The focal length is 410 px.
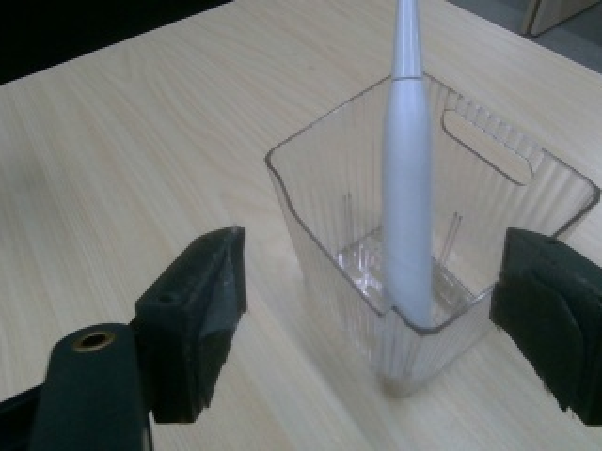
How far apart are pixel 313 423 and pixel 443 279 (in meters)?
0.116

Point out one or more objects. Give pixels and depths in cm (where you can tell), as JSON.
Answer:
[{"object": "clear bin", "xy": [537, 202]}, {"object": "white toothbrush", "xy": [405, 188], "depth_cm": 18.5}]

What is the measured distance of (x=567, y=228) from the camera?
137 mm

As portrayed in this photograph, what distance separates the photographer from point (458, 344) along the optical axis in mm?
179

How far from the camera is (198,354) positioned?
0.071 meters

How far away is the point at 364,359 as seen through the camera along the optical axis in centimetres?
23.3

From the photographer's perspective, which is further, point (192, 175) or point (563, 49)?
point (563, 49)

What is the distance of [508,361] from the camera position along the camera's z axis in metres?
0.223

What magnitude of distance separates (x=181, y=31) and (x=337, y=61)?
196 millimetres

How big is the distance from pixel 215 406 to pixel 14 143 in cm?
31.0

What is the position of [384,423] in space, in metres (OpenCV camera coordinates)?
(0.045, 0.105, 0.213)

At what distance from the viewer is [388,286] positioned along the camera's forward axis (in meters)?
0.200

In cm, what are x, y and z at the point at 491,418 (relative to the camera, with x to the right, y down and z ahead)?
(10.1, 10.2, 20.8)

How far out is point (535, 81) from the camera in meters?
0.370

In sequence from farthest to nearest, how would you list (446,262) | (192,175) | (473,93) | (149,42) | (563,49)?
1. (563,49)
2. (149,42)
3. (473,93)
4. (192,175)
5. (446,262)

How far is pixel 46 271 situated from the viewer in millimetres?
295

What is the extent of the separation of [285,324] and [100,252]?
0.145 metres

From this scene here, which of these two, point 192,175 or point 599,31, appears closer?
point 192,175
